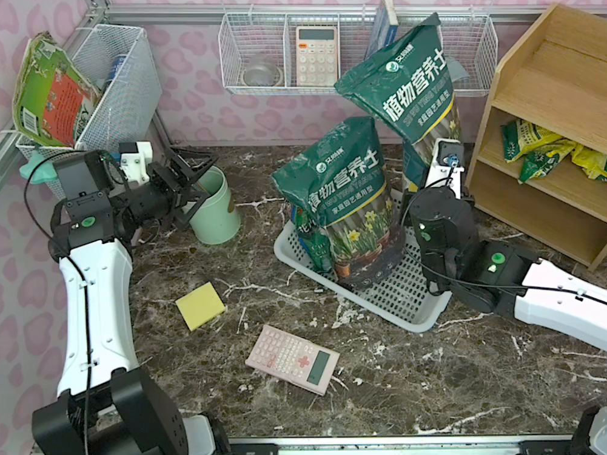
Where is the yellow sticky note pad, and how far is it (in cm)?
(197, 308), 93.6 cm
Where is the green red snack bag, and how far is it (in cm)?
(51, 99), 74.4 cm
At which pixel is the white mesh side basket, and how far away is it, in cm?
(128, 73), 89.0 cm
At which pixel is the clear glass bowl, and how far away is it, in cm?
(254, 76), 98.4 cm
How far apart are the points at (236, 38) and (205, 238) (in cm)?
45.3
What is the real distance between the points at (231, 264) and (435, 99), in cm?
58.4
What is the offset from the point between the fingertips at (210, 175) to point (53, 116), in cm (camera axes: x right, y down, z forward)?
-25.5, -9.7, -1.6
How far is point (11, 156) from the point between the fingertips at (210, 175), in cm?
28.8
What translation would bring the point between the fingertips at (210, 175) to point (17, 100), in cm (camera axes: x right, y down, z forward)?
-25.0, -11.0, -9.9
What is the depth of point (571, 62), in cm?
92.8
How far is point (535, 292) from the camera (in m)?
0.501
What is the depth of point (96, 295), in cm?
47.5
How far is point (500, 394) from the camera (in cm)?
82.5
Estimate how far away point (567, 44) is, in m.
0.952
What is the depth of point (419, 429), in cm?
78.9
